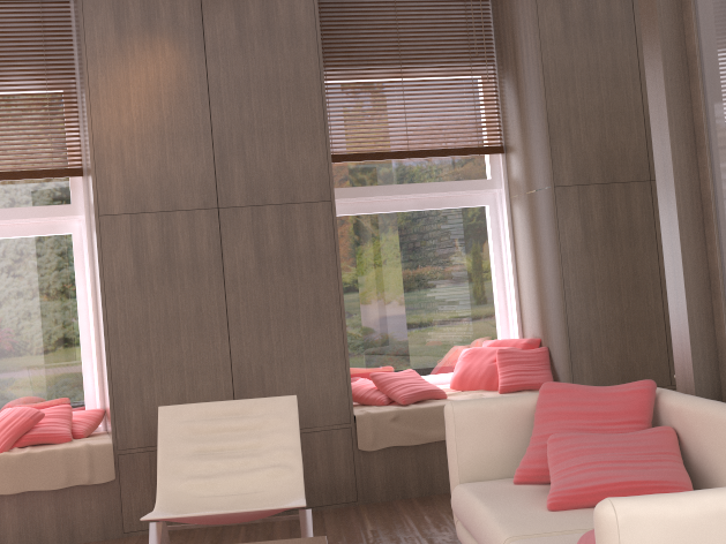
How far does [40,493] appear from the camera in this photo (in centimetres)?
551

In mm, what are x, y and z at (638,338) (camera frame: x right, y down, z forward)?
(1742, 419, 6621)

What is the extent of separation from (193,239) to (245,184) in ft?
1.45

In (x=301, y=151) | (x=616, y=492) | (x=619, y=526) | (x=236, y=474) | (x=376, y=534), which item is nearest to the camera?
(x=619, y=526)

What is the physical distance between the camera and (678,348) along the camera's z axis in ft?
14.7

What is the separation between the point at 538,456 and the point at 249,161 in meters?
2.67

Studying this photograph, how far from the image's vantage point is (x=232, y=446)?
16.4ft

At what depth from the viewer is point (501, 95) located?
7.05 m

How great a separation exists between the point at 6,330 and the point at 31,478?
111 centimetres

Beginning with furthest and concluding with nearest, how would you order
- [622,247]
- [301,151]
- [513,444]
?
[622,247] > [301,151] > [513,444]

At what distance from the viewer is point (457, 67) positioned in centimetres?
697

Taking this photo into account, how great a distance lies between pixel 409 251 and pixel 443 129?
0.85m

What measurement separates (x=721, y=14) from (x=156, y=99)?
311cm

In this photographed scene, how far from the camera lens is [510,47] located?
686cm

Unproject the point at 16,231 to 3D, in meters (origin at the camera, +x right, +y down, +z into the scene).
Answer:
(-2.14, -0.25, 6.19)

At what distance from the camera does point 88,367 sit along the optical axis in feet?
20.6

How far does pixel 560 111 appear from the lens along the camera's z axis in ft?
21.4

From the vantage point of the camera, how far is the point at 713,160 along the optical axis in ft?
13.9

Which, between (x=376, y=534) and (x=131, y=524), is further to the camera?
(x=131, y=524)

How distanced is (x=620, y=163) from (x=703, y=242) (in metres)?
2.38

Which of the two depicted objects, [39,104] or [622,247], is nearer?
[39,104]

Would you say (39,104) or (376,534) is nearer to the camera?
(376,534)

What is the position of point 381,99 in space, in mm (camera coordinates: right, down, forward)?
(121, -1148, 6809)
